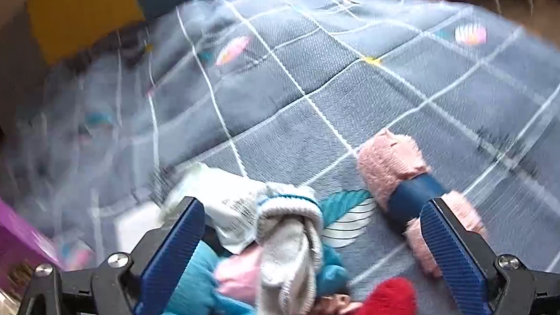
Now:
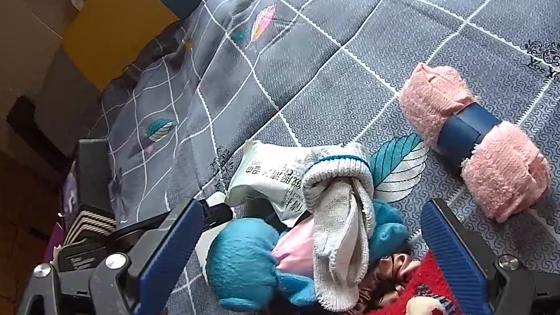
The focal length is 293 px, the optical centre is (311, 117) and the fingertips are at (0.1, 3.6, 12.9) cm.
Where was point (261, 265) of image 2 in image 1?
[204, 285]
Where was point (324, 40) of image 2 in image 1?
[289, 84]
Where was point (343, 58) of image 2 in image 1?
[305, 106]
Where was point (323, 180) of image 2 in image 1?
[278, 215]
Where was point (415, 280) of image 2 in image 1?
out of view
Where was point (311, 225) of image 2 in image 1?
[257, 255]
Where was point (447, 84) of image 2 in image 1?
[406, 152]
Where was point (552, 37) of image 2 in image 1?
[502, 128]
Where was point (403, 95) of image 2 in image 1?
[362, 153]
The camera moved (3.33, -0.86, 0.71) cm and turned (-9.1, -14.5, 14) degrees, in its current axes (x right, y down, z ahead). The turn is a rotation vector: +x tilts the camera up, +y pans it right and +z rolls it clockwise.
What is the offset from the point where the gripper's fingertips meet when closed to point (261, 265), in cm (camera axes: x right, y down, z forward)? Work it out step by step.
In image 1: (204, 285)
Lens distortion: too large to triangulate
Estimated depth ≈ 18.3 cm
Right of the camera ≈ -3.5 cm
Down from the camera ≈ 10.3 cm
From the fingertips = (right, down, depth) − fingertips = (-3.5, 10.3, 18.3) − (0.1, 3.6, 12.9) = (-3.6, 6.7, 5.4) cm
Between the fingers? no
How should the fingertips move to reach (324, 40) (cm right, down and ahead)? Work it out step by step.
In image 1: (289, 84)
Lens distortion: small
Corrected for the turn = (289, 84) rotated by (9.1, 14.5, -14) degrees = (350, 33)
Parallax in x = 350 − 324 = 26 px
Pixels from centre = 350 − 311 = 39 px
Depth = (focal length × move right − pixels from centre × move ahead) / parallax = (293 × 3.33 − 39 × 0.71) / 26 = (975.69 − 27.69) / 26 = 948 / 26 = 36.5 cm
Right of the camera ≈ 1.6 cm
Down from the camera ≈ -9.9 cm
From the fingertips = (right, down, depth) − fingertips = (1.6, -9.9, 36.5) − (0.1, 3.6, 12.9) = (1.5, -13.5, 23.6) cm
Between the fingers? no
